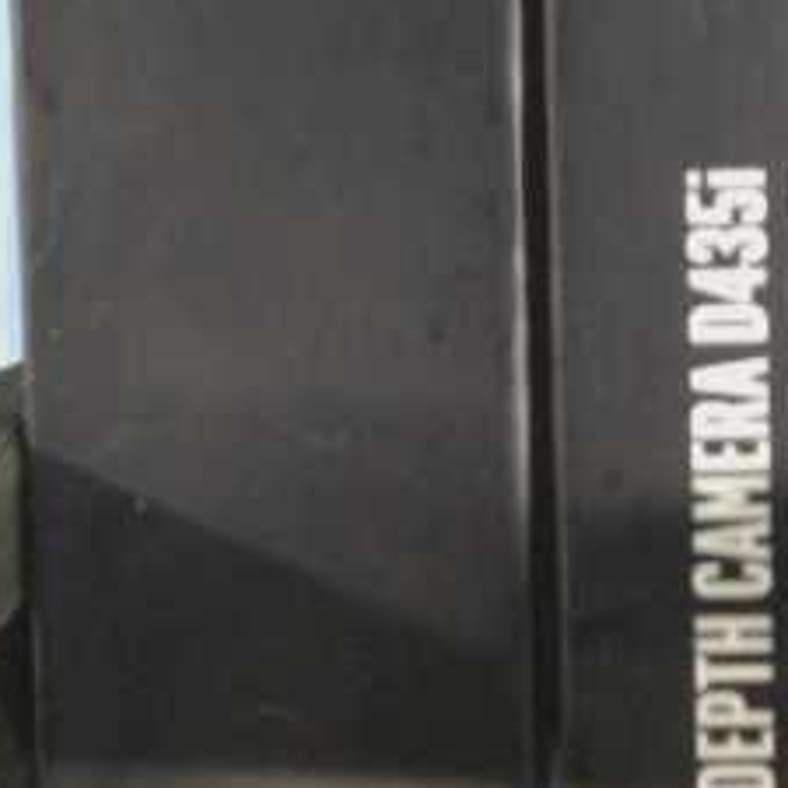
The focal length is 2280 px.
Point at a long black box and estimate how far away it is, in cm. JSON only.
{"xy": [327, 502], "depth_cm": 12.7}
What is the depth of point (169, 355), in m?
0.126
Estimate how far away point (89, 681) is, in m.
0.130
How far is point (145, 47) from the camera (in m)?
0.122
